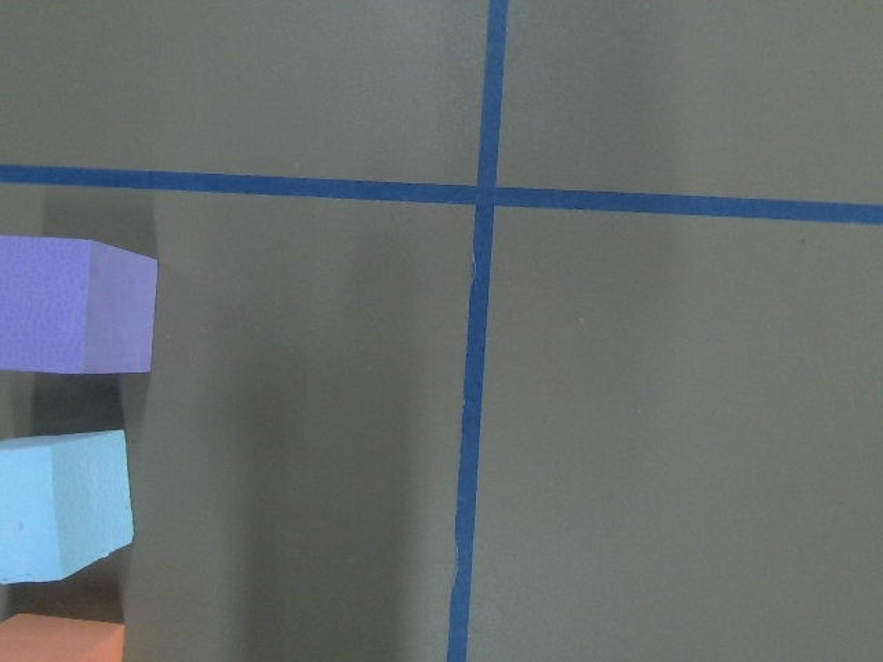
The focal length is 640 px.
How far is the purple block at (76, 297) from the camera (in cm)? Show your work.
Real span ≈ 5.9 cm
Edges: (74, 373), (79, 241)
Span in pixels = √((79 − 74)² + (373 − 241)²) = 132 px
Distance = focal length × real span / span in pixels = 640 × 5.9 / 132 = 28.6 cm
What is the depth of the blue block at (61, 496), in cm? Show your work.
Real span ≈ 6.2 cm
Edges: (57, 436), (68, 575)
Span in pixels = √((68 − 57)² + (575 − 436)²) = 139 px
Distance = focal length × real span / span in pixels = 640 × 6.2 / 139 = 28.5 cm
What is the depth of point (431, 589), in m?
0.333
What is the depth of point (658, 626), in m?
0.327
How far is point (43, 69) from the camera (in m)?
0.350
